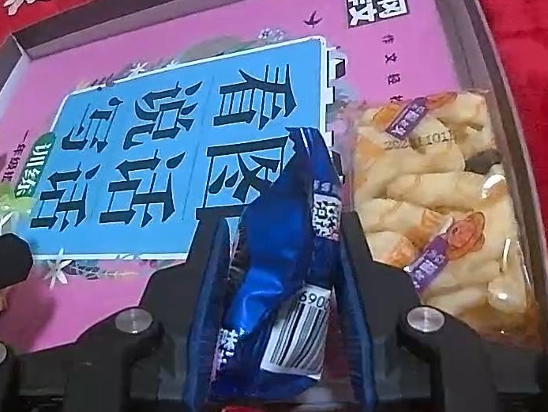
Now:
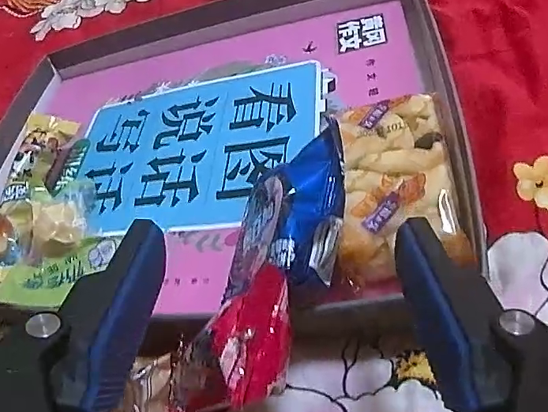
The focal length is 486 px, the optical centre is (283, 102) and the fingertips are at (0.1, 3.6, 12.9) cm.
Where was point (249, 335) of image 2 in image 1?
out of view
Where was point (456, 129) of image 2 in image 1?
[506, 132]
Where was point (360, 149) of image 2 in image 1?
[389, 168]
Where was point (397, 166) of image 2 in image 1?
[443, 197]
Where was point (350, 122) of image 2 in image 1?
[373, 126]
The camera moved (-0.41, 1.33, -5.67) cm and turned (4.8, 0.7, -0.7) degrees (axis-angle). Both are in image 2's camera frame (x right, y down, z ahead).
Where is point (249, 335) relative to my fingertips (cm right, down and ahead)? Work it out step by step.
In image 1: out of view, so can't triangulate
Depth by eye ≈ 11.1 cm
Right of the camera ≈ -0.8 cm
Down from the camera ≈ 5.8 cm
From the fingertips = (right, down, depth) - fingertips = (-0.8, 5.8, 11.1) - (0.1, 3.6, 12.9) = (-0.9, 2.2, -1.8) cm
Between the fingers? maybe
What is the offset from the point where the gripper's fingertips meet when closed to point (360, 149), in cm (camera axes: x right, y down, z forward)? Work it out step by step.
In image 1: (389, 168)
Lens distortion: small
Without the rotation = (389, 168) rotated by (-4.8, -0.7, 0.7) degrees = (383, 211)
Disparity in y = 211 - 149 = 62 px
Pixels from centre = 211 - 102 = 109 px
Depth = (focal length · move down - pixels from centre · move ahead) / disparity = (486 · 1.33 - 109 · (-5.67)) / 62 = (646.38 - (-618.03)) / 62 = 1264.41 / 62 = 20.4 cm
Right of the camera = (x - centre x) · depth / focal length = (360 - 283) · 20.4 / 486 = 3.2 cm
Down from the camera = (y - centre y) · depth / focal length = (149 - 102) · 20.4 / 486 = 2.0 cm
From the fingertips = (right, down, depth) - fingertips = (3.2, 2.0, 20.4) - (0.1, 3.6, 12.9) = (3.1, -1.6, 7.5) cm
Between the fingers? no
